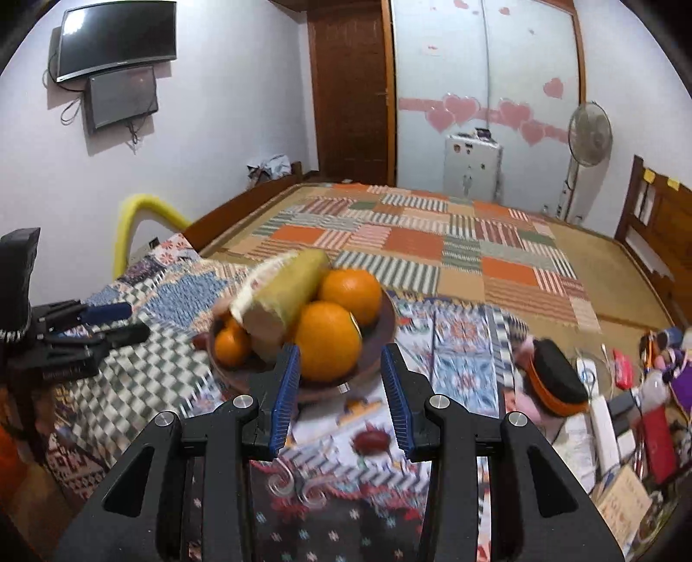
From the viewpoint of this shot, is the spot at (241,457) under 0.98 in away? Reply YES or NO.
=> NO
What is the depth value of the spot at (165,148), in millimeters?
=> 1096 mm
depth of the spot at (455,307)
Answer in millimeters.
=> 300 mm
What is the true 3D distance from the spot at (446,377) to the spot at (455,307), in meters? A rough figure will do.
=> 0.10 m
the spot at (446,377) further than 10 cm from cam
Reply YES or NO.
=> YES
